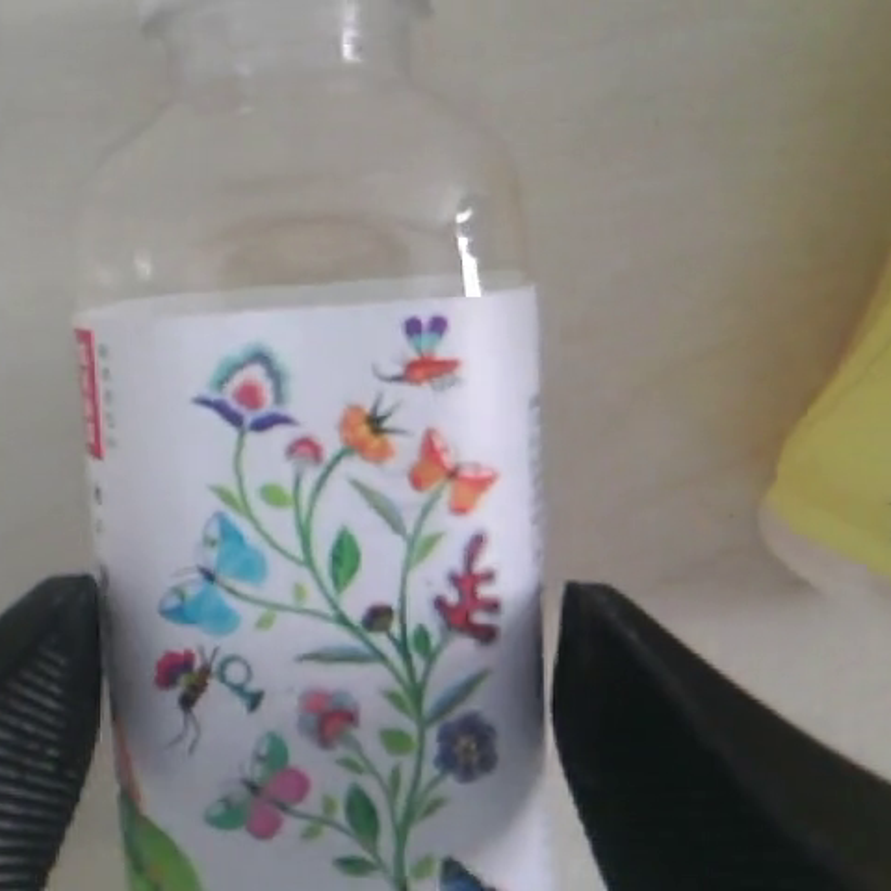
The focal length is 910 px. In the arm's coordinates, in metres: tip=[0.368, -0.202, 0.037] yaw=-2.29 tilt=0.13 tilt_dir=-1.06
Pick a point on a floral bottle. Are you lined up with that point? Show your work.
Floral bottle: pixel (314, 559)
Where the gripper would land: (341, 647)
Gap right in the picture: about -0.003 m
Gap up in the picture: about 0.016 m
Picture right, in the arm's axes = (cos(yaw), sin(yaw)) = (cos(-2.29), sin(-2.29)) = (-0.659, -0.752)
Picture up, in the arm's axes = (-sin(yaw), cos(yaw)) = (0.752, -0.659)
Move = gap right * picture right + gap up * picture up = -0.003 * (-0.659, -0.752) + 0.016 * (0.752, -0.659) = (0.014, -0.008) m
Target = tip + move = (0.368, -0.202) + (0.014, -0.008) = (0.382, -0.210) m
Distance to move = sqrt(0.014^2 + (-0.008)^2) = 0.016 m
Lined up (within 0.02 m)? 0.016 < 0.02, so yes
